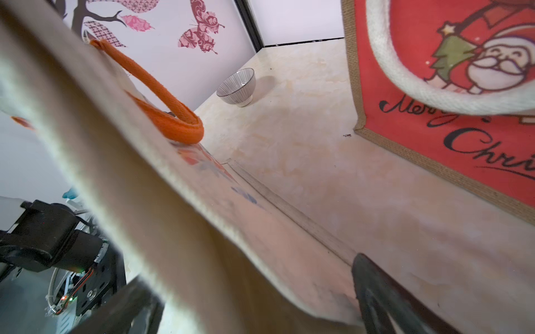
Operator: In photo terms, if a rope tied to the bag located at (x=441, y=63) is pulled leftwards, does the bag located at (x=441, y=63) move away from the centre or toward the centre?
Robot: toward the centre
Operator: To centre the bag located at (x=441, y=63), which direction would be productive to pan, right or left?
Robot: right
